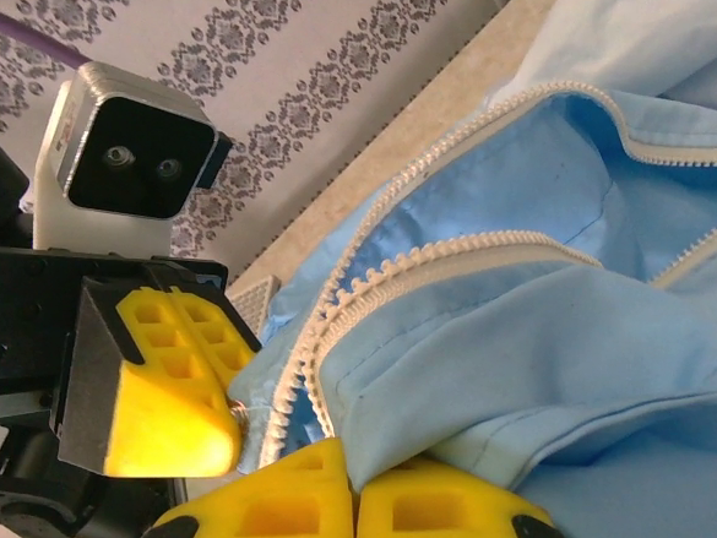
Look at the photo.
> Could you figure out which of the point at (x=554, y=15) and the point at (x=235, y=429) is farther away? Format: JSON
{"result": "point at (x=554, y=15)"}
> Which is farther out, the point at (x=538, y=516) or the point at (x=506, y=25)? Format: JSON
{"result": "point at (x=506, y=25)"}
> Along the viewing direction, how far away is the point at (x=115, y=356) in mm? Format: JSON
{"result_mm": 132}
> Which object has the greater depth, the point at (x=273, y=327) or the point at (x=615, y=449)? Format: JSON
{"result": "point at (x=273, y=327)"}
> distance the point at (x=235, y=429) and the point at (x=554, y=15)
[mm] Format: JSON
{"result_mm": 330}
